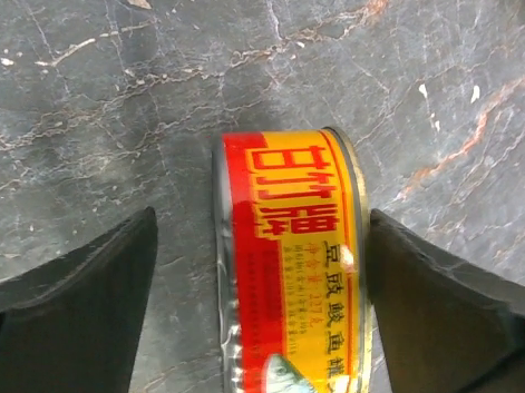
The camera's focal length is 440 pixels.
How far would my fingertips travel in a straight line to get to the tin located at (290, 213)? In millimetres, please. Answer: Roughly 32mm
